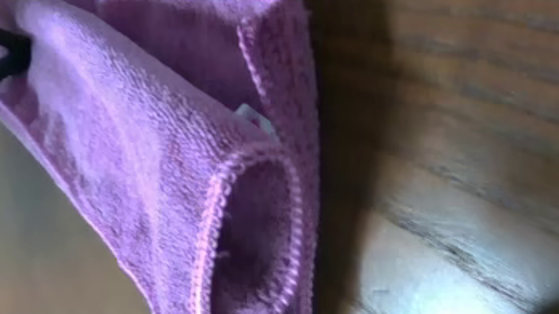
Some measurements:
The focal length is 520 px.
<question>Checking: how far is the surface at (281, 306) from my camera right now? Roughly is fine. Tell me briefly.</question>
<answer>Roughly 0.13 m.</answer>
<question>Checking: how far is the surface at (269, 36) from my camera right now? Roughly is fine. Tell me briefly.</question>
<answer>Roughly 0.12 m.</answer>
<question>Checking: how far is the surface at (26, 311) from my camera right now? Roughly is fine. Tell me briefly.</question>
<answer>Roughly 0.35 m.</answer>
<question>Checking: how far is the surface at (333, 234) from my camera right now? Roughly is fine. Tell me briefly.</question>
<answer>Roughly 0.14 m.</answer>
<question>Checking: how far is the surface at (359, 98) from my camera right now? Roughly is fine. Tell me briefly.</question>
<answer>Roughly 0.13 m.</answer>
